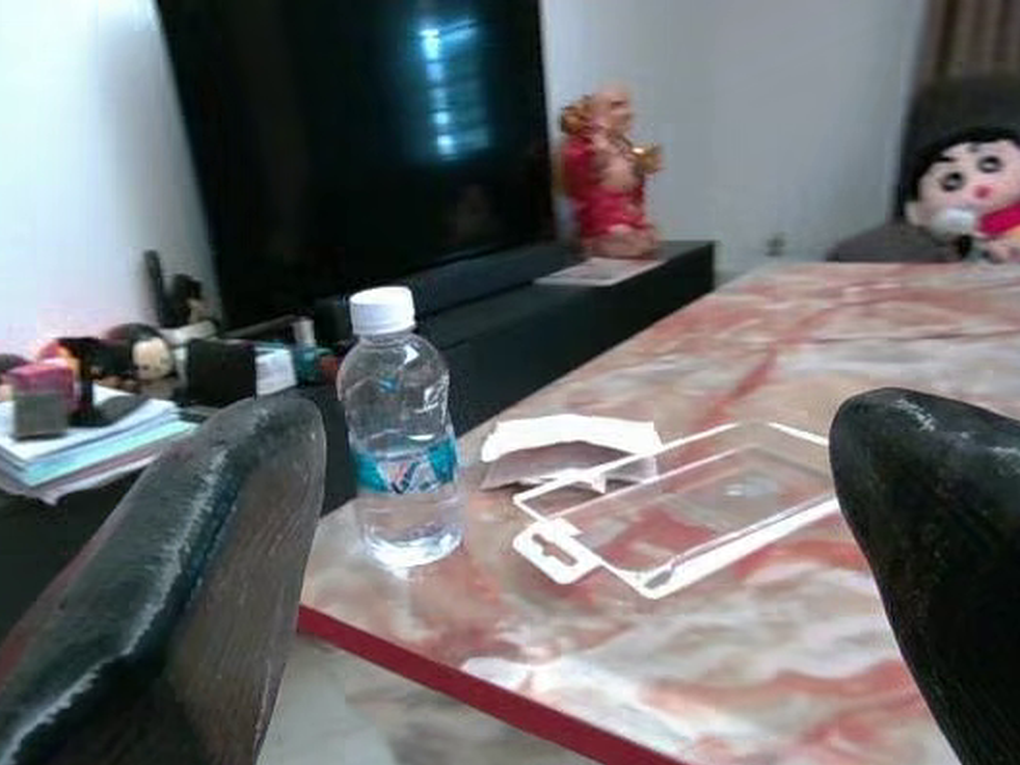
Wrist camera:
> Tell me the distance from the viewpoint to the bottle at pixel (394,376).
approx. 352mm
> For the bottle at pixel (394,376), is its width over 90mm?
no
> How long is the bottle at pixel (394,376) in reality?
approx. 134mm
